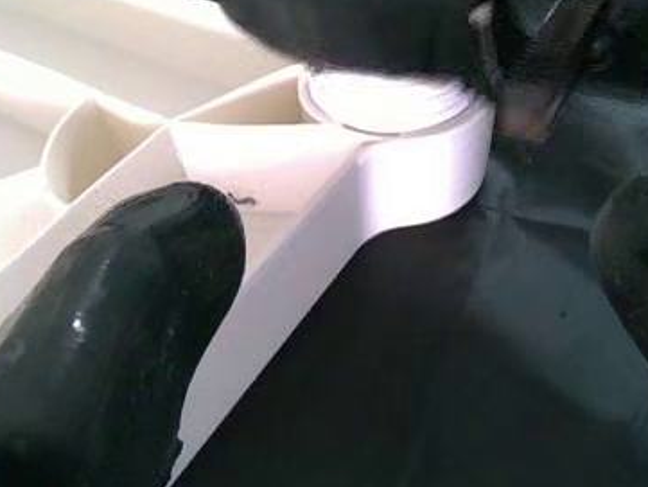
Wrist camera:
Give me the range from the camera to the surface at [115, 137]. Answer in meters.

0.226

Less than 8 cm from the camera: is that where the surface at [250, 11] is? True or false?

False.

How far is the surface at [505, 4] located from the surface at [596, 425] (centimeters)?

10.7

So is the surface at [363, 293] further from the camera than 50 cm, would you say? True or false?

False.

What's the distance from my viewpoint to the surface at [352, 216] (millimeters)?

210

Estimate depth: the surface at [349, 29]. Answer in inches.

6.3

